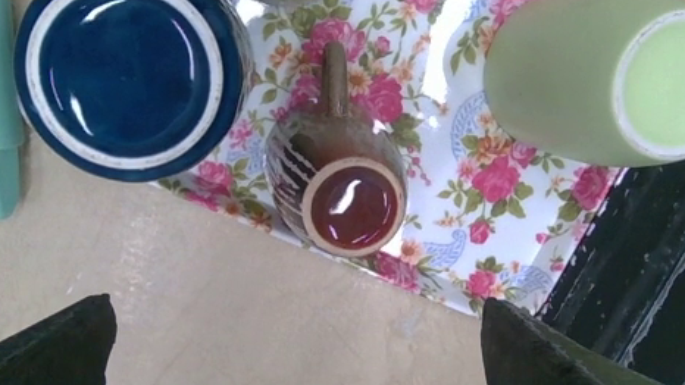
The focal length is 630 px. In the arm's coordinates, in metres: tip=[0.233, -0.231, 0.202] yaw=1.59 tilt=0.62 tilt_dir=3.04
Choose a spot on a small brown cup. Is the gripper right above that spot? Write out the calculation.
Small brown cup: at (346, 194)
Spot straight below the gripper: (286, 206)
Error right in the picture ≈ 0.023 m
Error up in the picture ≈ 0.007 m
Picture right, in the arm's axes = (cos(yaw), sin(yaw)) = (cos(1.59), sin(1.59)) = (-0.019, 1.000)
Picture up, in the arm's axes = (-sin(yaw), cos(yaw)) = (-1.000, -0.019)
Move = error right × picture right + error up × picture up = 0.023 × (-0.019, 1.000) + 0.007 × (-1.000, -0.019) = (-0.007, 0.023) m
New position = tip + move = (0.233, -0.231) + (-0.007, 0.023) = (0.226, -0.208) m
Length of the move = √((-0.007)² + 0.023²) = 0.024 m
Lined up (within 0.02 m)? 0.024 ≥ 0.02, so no
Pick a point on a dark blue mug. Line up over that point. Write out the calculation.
Dark blue mug: at (128, 66)
Spot straight below the gripper: (286, 206)
Error right in the picture ≈ -0.057 m
Error up in the picture ≈ 0.054 m
Picture right, in the arm's axes = (cos(yaw), sin(yaw)) = (cos(1.59), sin(1.59)) = (-0.019, 1.000)
Picture up, in the arm's axes = (-sin(yaw), cos(yaw)) = (-1.000, -0.019)
Move = error right × picture right + error up × picture up = -0.057 × (-0.019, 1.000) + 0.054 × (-1.000, -0.019) = (-0.053, -0.058) m
New position = tip + move = (0.233, -0.231) + (-0.053, -0.058) = (0.180, -0.289) m
Length of the move = √((-0.053)² + (-0.058)²) = 0.079 m
Lined up before moving (within 0.02 m)? 0.079 ≥ 0.02, so no
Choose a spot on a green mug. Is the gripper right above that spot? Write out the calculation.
Green mug: at (610, 69)
Spot straight below the gripper: (286, 206)
Error right in the picture ≈ 0.120 m
Error up in the picture ≈ 0.055 m
Picture right, in the arm's axes = (cos(yaw), sin(yaw)) = (cos(1.59), sin(1.59)) = (-0.019, 1.000)
Picture up, in the arm's axes = (-sin(yaw), cos(yaw)) = (-1.000, -0.019)
Move = error right × picture right + error up × picture up = 0.120 × (-0.019, 1.000) + 0.055 × (-1.000, -0.019) = (-0.057, 0.119) m
New position = tip + move = (0.233, -0.231) + (-0.057, 0.119) = (0.176, -0.112) m
Length of the move = √((-0.057)² + 0.119²) = 0.132 m
Lined up (within 0.02 m)? 0.132 ≥ 0.02, so no
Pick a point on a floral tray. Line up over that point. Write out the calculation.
Floral tray: at (434, 281)
Spot straight below the gripper: (286, 206)
Error right in the picture ≈ 0.083 m
Error up in the picture ≈ -0.061 m
Picture right, in the arm's axes = (cos(yaw), sin(yaw)) = (cos(1.59), sin(1.59)) = (-0.019, 1.000)
Picture up, in the arm's axes = (-sin(yaw), cos(yaw)) = (-1.000, -0.019)
Move = error right × picture right + error up × picture up = 0.083 × (-0.019, 1.000) + (-0.061) × (-1.000, -0.019) = (0.059, 0.084) m
New position = tip + move = (0.233, -0.231) + (0.059, 0.084) = (0.292, -0.147) m
Length of the move = √(0.059² + 0.084²) = 0.103 m
Lined up before moving (within 0.02 m)? 0.103 ≥ 0.02, so no
